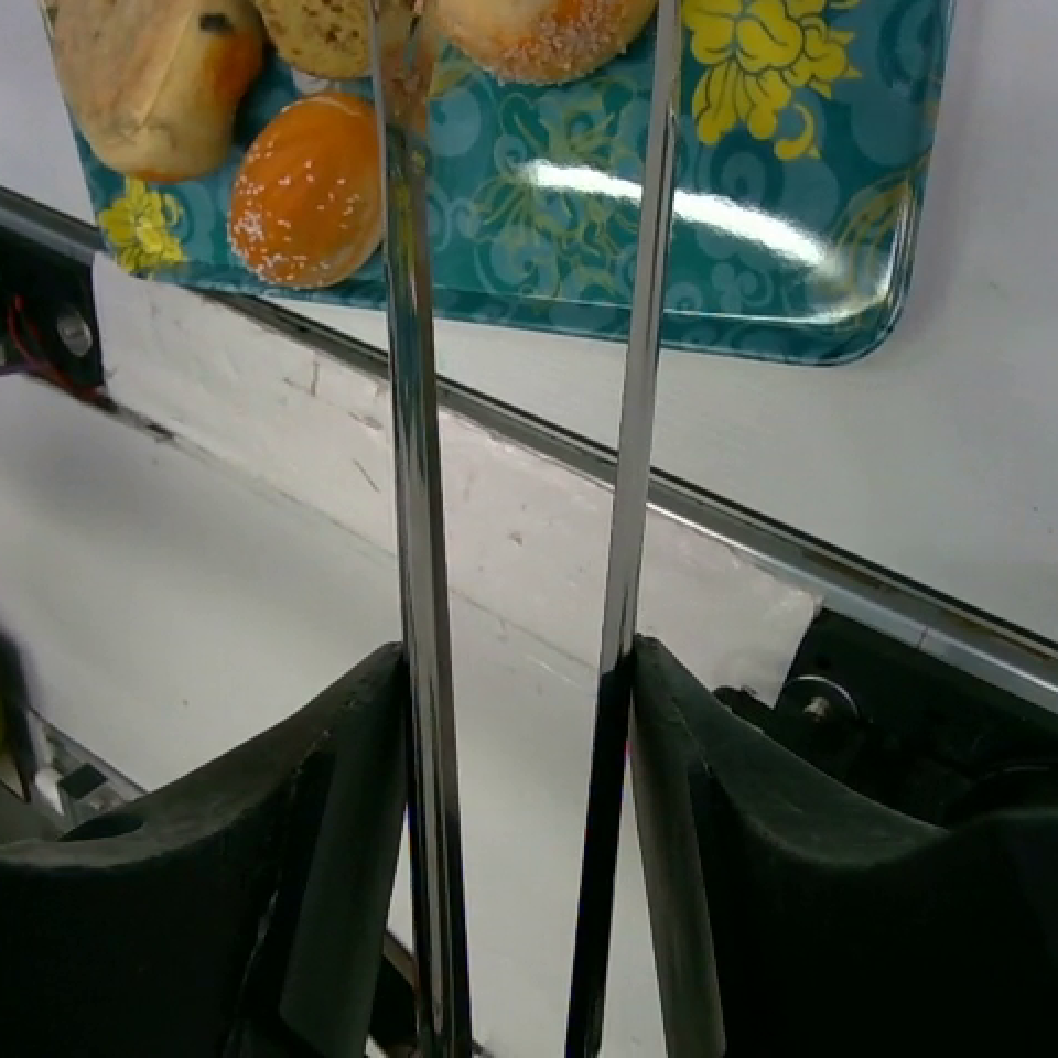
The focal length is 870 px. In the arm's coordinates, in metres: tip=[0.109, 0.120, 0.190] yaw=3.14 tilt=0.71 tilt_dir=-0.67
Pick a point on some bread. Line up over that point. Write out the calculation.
Bread: at (155, 71)
Where the gripper would land: (835, 398)
Error right in the image ≈ -0.227 m
Error up in the image ≈ 0.098 m
Image right, in the arm's axes = (cos(yaw), sin(yaw)) = (cos(3.14), sin(3.14)) = (-1.000, 0.002)
Image up, in the arm's axes = (-sin(yaw), cos(yaw)) = (-0.002, -1.000)
Move = error right * image right + error up * image up = -0.227 * (-1.000, 0.002) + 0.098 * (-0.002, -1.000) = (0.227, -0.098) m
Goal = tip + move = (0.109, 0.120) + (0.227, -0.098) = (0.336, 0.022) m
Length of the move = sqrt(0.227^2 + (-0.098)^2) = 0.247 m
Lined up to begin with (within 0.02 m)? 0.247 >= 0.02, so no
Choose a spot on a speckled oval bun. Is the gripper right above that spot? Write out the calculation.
Speckled oval bun: at (532, 42)
Where the gripper would land: (835, 398)
Error right in the image ≈ -0.080 m
Error up in the image ≈ 0.100 m
Image right, in the arm's axes = (cos(yaw), sin(yaw)) = (cos(3.14), sin(3.14)) = (-1.000, 0.002)
Image up, in the arm's axes = (-sin(yaw), cos(yaw)) = (-0.002, -1.000)
Move = error right * image right + error up * image up = -0.080 * (-1.000, 0.002) + 0.100 * (-0.002, -1.000) = (0.080, -0.100) m
Goal = tip + move = (0.109, 0.120) + (0.080, -0.100) = (0.189, 0.020) m
Length of the move = sqrt(0.080^2 + (-0.100)^2) = 0.128 m
Lined up (within 0.02 m)? 0.128 >= 0.02, so no
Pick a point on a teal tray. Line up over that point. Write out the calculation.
Teal tray: at (810, 100)
Where the gripper would land: (835, 398)
Error right in the image ≈ -0.014 m
Error up in the image ≈ 0.085 m
Image right, in the arm's axes = (cos(yaw), sin(yaw)) = (cos(3.14), sin(3.14)) = (-1.000, 0.002)
Image up, in the arm's axes = (-sin(yaw), cos(yaw)) = (-0.002, -1.000)
Move = error right * image right + error up * image up = -0.014 * (-1.000, 0.002) + 0.085 * (-0.002, -1.000) = (0.014, -0.085) m
Goal = tip + move = (0.109, 0.120) + (0.014, -0.085) = (0.123, 0.035) m
Length of the move = sqrt(0.014^2 + (-0.085)^2) = 0.086 m
Lined up to begin with (within 0.02 m)? 0.086 >= 0.02, so no
